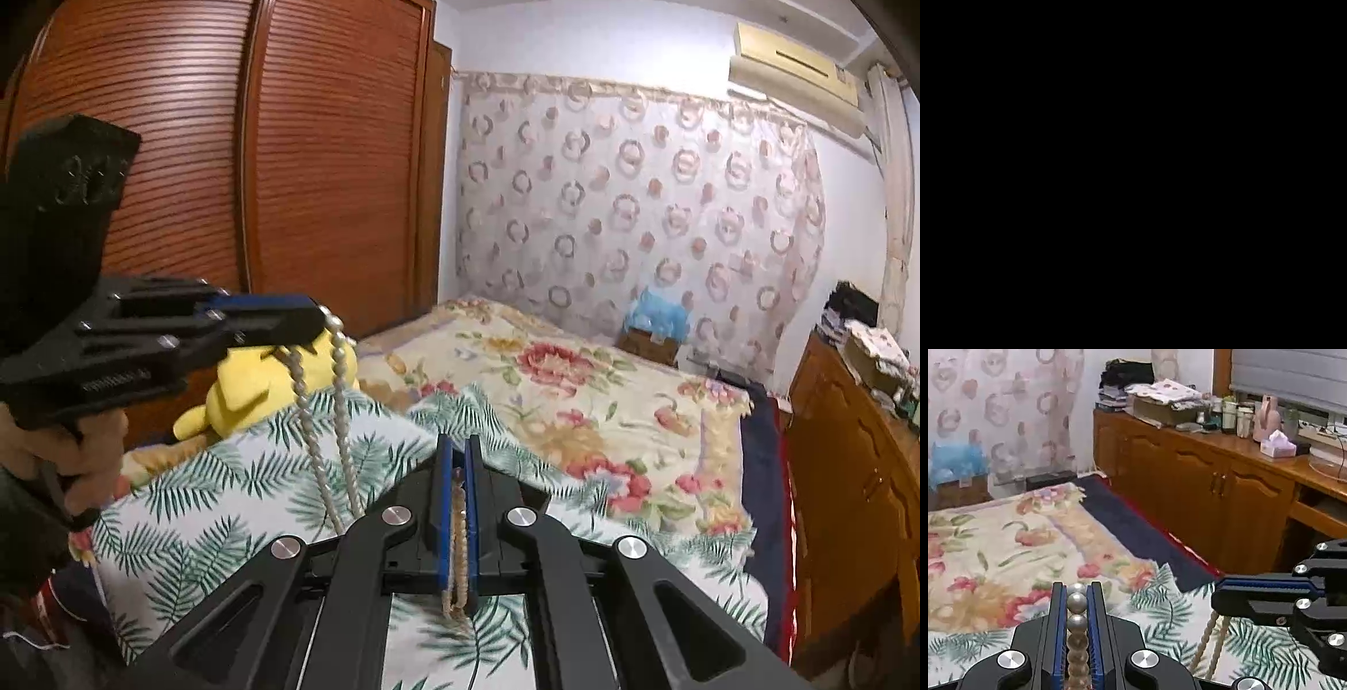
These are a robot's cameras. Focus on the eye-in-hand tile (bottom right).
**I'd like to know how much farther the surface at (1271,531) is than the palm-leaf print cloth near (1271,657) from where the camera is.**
About 1.00 m

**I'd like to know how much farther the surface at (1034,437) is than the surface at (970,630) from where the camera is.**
About 1.36 m

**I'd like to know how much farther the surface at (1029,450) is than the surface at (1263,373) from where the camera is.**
About 0.36 m

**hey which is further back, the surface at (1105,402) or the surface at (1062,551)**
The surface at (1105,402)

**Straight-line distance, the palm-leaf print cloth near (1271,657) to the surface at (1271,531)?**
About 1.08 m

